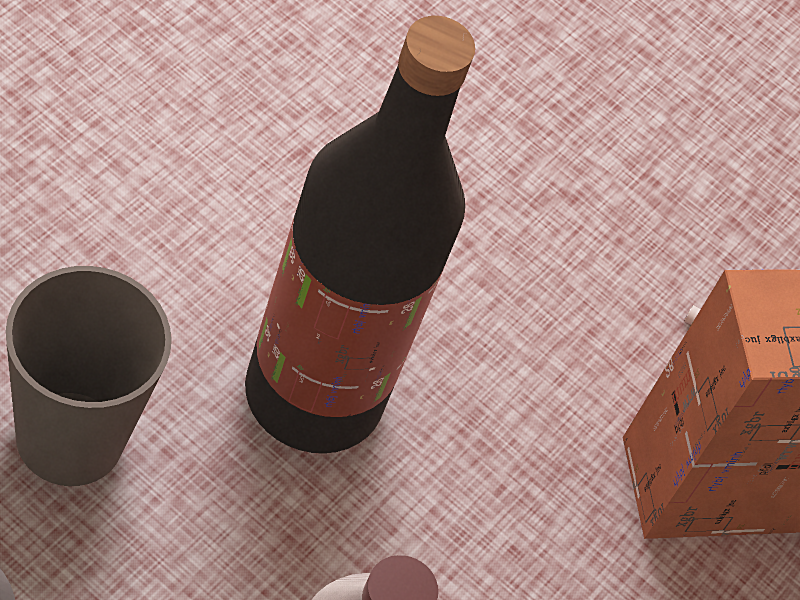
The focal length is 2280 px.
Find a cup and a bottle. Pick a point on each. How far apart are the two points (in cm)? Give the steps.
Cup: at (84, 360), depth ≈ 116.1 cm
Bottle: at (364, 255), depth ≈ 104.2 cm
Gap in the image plane ≈ 15.3 cm
Depth gap = 116.1 − 104.2 = 11.9 cm
Total distance = √(gap in the image plane² + depth gap²) = √(15.3² + 11.9²) = 19.4 cm
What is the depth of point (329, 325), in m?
1.095
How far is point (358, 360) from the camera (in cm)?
111.8
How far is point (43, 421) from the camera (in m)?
1.093
